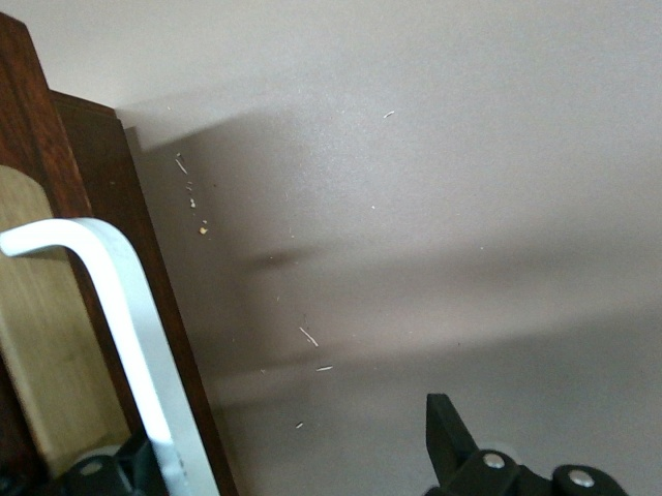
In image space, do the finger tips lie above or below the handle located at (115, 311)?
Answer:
Below.
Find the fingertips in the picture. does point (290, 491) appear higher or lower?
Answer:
Lower.
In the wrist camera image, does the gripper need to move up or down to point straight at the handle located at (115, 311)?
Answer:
Up.
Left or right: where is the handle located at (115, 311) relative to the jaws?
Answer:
Left.
